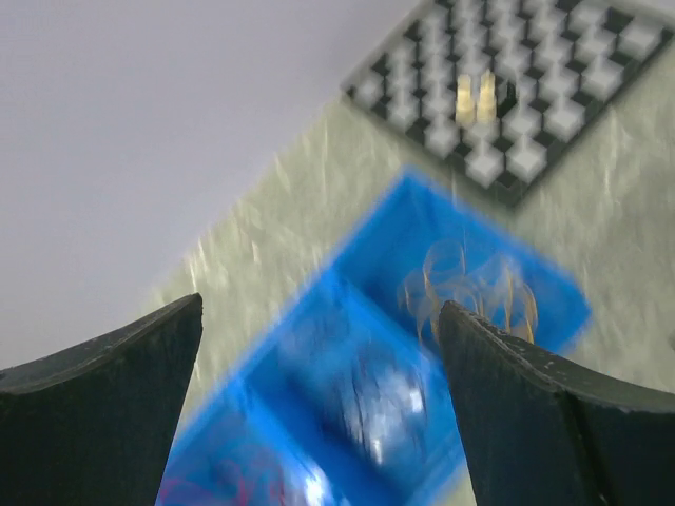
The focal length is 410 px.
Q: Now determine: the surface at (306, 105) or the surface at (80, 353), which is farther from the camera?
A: That would be the surface at (306, 105).
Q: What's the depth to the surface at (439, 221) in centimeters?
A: Approximately 49.7cm.
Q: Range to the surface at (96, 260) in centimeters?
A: Roughly 55.1cm from the viewpoint.
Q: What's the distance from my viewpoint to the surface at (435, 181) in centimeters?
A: The camera is 56.3cm from the surface at (435, 181).
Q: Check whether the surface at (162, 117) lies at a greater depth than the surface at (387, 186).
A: nope
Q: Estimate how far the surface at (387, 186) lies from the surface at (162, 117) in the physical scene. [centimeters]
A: Approximately 30.1cm.
